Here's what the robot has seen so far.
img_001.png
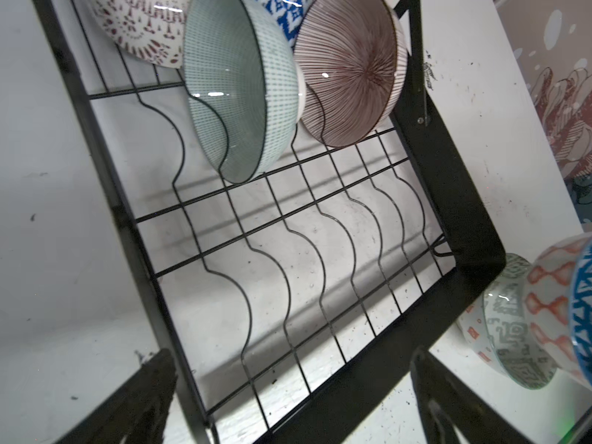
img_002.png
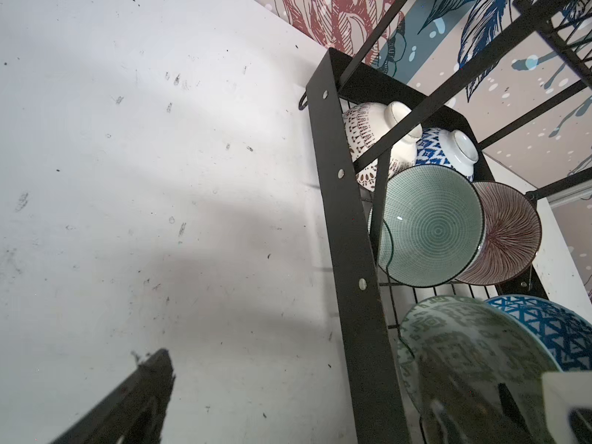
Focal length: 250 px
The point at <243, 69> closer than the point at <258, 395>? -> Nope
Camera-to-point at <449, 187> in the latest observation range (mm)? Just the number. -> 236
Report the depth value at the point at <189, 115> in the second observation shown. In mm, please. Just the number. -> 245
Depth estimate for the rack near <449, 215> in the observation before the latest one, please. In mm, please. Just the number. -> 264
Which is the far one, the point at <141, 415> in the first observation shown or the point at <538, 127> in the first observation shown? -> point at <538, 127> in the first observation shown
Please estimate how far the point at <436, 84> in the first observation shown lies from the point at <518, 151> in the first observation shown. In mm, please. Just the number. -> 194
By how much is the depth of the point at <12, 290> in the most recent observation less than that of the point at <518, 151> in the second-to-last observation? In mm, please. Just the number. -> 283
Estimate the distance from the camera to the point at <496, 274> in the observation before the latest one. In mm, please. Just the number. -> 240
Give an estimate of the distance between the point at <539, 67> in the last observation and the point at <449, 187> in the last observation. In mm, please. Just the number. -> 453
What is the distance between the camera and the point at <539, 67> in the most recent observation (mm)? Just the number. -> 466
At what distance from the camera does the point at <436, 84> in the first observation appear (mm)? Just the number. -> 378
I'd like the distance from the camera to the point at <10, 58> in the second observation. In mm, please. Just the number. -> 188
